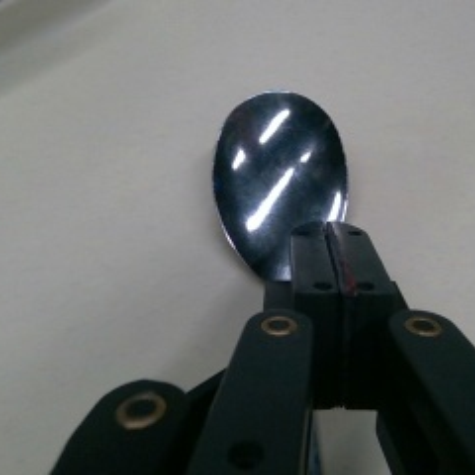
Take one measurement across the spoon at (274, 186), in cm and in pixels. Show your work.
Real size ≈ 3.2 cm
Edges: (214, 193), (346, 178)
Size in pixels = sqrt((346 - 214)^2 + (193 - 178)^2) = 133 px
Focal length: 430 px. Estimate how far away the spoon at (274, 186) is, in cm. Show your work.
Distance = focal length * real size / size in pixels = 430 * 3.2 / 133 = 10.3 cm
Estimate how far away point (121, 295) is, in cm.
11.3
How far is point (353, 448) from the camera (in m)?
0.086
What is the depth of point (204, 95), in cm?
14.3
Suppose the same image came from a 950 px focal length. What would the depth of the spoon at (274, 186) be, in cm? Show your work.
Distance = focal length * real size / size in pixels = 950 * 3.2 / 133 = 22.9 cm
